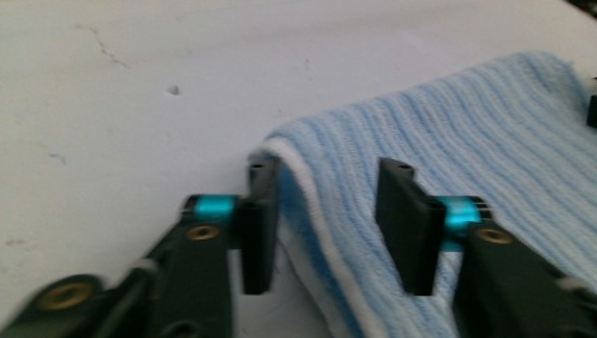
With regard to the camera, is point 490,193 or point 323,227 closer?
point 323,227

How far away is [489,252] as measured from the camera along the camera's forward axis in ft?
0.20

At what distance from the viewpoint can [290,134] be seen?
13.5 centimetres

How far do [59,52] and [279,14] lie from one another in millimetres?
137

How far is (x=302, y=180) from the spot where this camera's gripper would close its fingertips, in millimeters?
9

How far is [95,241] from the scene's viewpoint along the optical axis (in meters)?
0.11

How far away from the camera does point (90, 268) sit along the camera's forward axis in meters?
0.10

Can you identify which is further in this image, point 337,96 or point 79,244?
point 337,96

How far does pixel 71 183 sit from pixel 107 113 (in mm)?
38

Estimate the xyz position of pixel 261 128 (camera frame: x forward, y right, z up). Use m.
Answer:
(0.154, -0.019, 0.020)

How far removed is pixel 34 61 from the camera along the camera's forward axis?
146mm

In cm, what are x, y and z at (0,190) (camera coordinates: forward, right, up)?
(10.9, -10.7, -0.8)

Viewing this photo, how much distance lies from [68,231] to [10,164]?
0.125ft

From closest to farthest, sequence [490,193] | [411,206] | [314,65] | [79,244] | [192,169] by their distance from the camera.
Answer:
1. [411,206]
2. [79,244]
3. [192,169]
4. [490,193]
5. [314,65]

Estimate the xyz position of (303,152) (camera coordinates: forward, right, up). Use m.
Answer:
(0.135, 0.002, 0.007)

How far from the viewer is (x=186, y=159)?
0.13m

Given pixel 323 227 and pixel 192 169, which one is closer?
pixel 323 227

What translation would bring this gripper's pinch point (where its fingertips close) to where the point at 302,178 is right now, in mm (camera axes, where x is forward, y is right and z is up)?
(4, -8, 4)

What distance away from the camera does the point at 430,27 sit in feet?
0.88

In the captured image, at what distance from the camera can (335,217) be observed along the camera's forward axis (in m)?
0.12

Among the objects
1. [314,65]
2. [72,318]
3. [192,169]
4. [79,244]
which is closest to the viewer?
[72,318]

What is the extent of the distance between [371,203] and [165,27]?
0.521 ft

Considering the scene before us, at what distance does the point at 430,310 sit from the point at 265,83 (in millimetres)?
136

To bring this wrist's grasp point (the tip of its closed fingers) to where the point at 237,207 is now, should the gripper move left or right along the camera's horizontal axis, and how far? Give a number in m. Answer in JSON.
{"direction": "left", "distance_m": 0.025}

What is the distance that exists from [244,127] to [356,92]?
0.08 metres

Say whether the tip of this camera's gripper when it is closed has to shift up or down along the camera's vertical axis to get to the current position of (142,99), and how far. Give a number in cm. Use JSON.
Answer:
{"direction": "up", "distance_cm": 4.1}

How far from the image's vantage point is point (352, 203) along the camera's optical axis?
12.4cm
